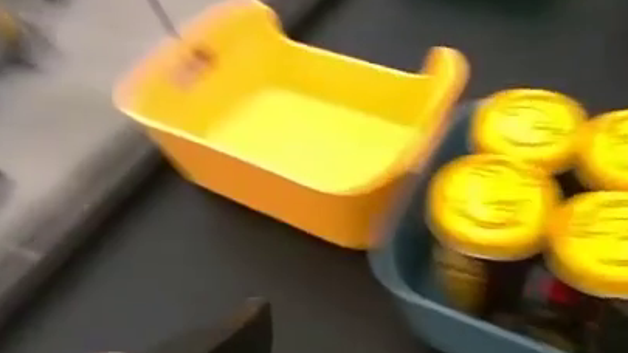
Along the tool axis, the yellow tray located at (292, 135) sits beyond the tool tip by 31.4 centimetres.
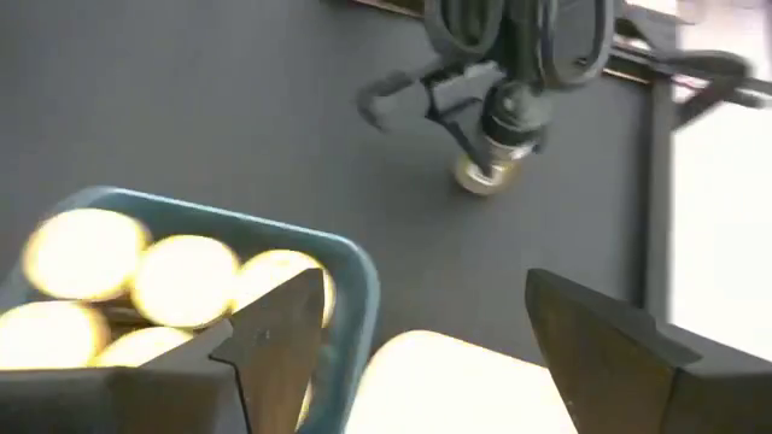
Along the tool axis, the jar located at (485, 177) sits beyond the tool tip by 23.2 centimetres.
